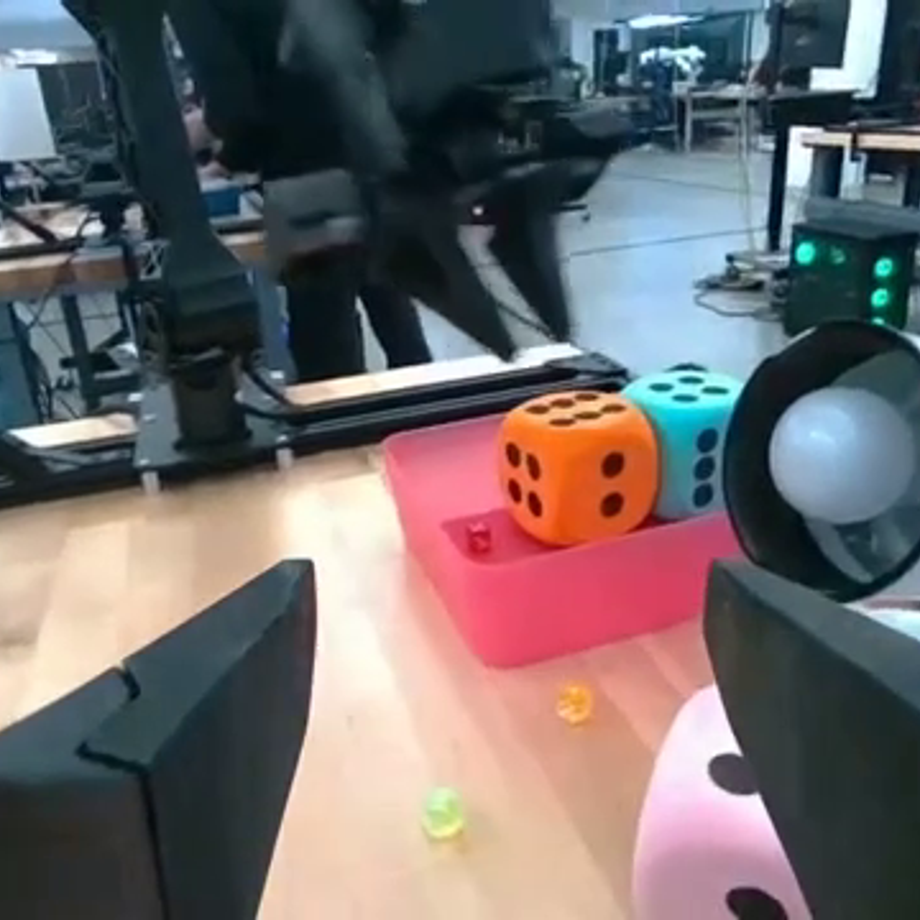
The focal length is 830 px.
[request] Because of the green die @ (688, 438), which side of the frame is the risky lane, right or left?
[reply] Right.
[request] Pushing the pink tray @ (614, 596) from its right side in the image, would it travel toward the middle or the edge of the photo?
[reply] The middle.
